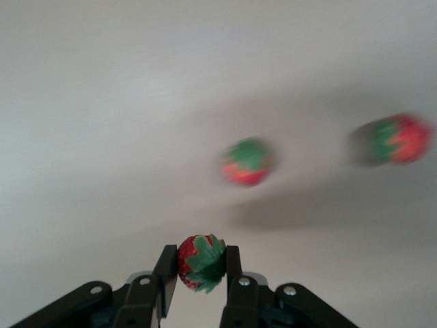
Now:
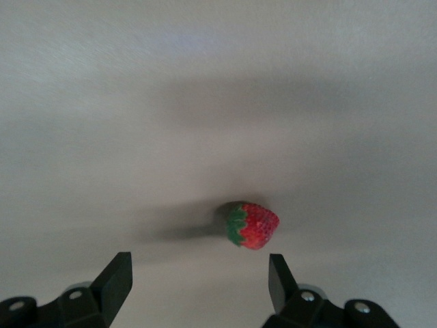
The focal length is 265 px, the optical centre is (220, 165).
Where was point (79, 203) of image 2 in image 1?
[221, 146]
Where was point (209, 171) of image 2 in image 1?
[345, 90]
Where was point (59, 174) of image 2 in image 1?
[203, 120]
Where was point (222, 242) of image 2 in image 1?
[367, 169]
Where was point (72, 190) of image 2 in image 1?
[214, 134]
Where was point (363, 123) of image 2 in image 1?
out of view
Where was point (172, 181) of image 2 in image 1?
[307, 108]
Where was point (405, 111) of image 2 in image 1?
out of view
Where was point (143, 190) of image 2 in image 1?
[280, 122]
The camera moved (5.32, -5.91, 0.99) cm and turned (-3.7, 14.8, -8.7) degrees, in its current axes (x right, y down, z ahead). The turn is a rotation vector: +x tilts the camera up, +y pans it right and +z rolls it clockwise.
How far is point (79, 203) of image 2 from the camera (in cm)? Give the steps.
In image 1: (221, 146)
Lens distortion: small
Without the rotation = (221, 146) rotated by (3.7, -14.8, 8.7) degrees = (155, 123)
Shift in y = 123 - 203 = -80 px
Pixels from centre = 123 - 165 = -42 px
Depth = (focal length * move down - pixels from centre * move ahead) / shift = (265 * (-5.91) - (-42) * 0.99) / (-80) = (-1566.15 - (-41.58)) / (-80) = -1524.57 / (-80) = 19.1 cm
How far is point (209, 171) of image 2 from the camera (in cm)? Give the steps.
In image 1: (345, 90)
Lens distortion: small
Without the rotation = (345, 90) rotated by (3.7, -14.8, 8.7) degrees = (281, 92)
Shift in y = 92 - 171 = -79 px
Pixels from centre = 92 - 165 = -73 px
Depth = (focal length * move down - pixels from centre * move ahead) / shift = (265 * (-5.91) - (-73) * 0.99) / (-79) = (-1566.15 - (-72.27)) / (-79) = -1493.88 / (-79) = 18.9 cm
